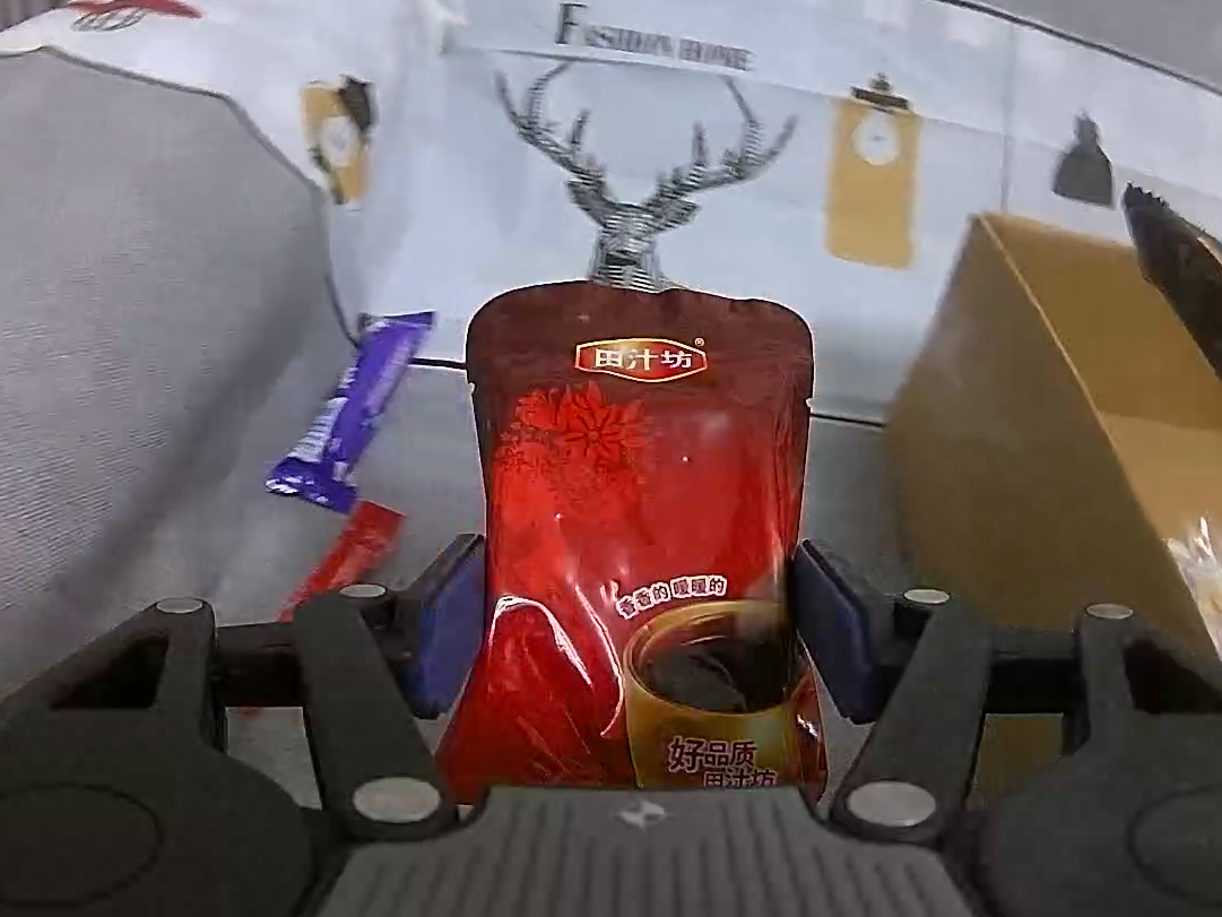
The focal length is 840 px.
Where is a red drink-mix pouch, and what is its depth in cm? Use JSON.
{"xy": [644, 426], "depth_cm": 15.7}
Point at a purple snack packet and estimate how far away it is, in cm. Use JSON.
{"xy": [318, 467], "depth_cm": 33.9}
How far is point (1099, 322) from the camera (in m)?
0.402
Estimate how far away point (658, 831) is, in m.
0.059
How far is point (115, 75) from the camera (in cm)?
27.0
